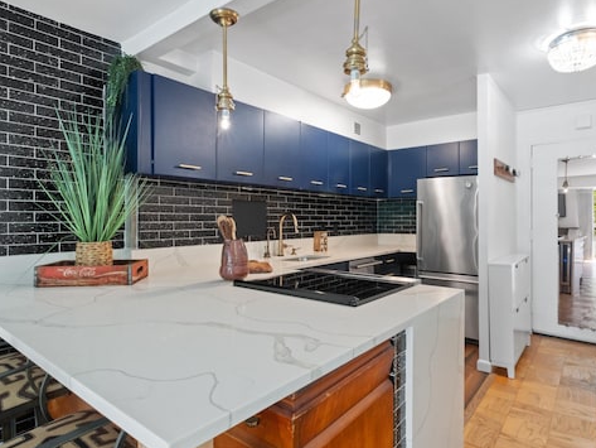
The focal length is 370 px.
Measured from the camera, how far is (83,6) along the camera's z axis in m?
2.04

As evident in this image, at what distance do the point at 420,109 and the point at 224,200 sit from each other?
90.3 inches

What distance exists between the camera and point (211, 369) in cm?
78

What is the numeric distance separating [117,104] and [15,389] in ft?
5.46

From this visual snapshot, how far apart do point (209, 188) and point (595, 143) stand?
3594 mm

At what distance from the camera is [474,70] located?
2816mm

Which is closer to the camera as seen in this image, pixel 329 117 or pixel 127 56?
pixel 127 56

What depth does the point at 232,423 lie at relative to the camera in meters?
0.61

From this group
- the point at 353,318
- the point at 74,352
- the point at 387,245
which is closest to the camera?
the point at 74,352

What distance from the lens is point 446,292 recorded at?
1.54 meters

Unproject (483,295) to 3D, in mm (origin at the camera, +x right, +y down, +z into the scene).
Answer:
(1514, 584, 2931)

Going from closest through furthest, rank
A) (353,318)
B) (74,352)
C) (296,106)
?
(74,352) → (353,318) → (296,106)

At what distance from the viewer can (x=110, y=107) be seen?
2.35m

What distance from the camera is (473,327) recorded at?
11.0 feet

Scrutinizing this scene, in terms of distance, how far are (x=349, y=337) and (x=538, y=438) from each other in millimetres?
1820

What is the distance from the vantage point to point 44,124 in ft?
6.97

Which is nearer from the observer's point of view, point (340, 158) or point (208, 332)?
point (208, 332)

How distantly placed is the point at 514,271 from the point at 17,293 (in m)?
3.15

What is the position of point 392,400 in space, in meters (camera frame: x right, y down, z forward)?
(0.30, 0.56, 1.15)

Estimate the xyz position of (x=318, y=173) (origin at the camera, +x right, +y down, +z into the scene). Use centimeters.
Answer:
(19, -45, 331)

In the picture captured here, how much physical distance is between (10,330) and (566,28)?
3038 millimetres

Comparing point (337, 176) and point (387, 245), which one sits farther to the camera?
point (387, 245)

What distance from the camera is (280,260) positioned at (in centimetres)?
310
